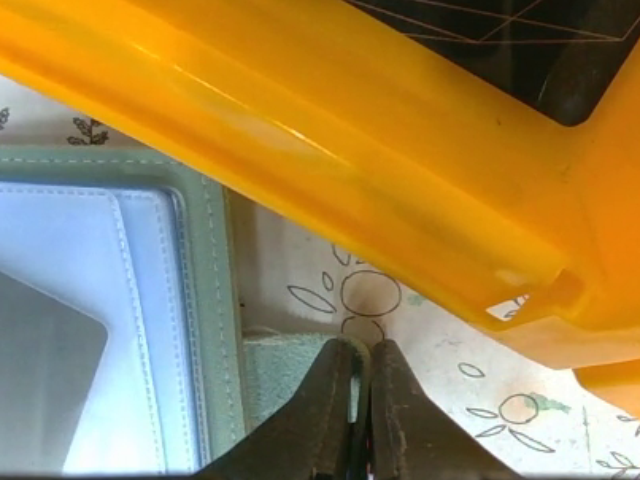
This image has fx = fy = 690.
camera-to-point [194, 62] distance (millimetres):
89
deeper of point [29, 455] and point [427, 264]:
point [29, 455]
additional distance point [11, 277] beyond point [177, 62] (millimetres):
54
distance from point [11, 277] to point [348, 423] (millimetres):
84
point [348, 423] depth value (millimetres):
96
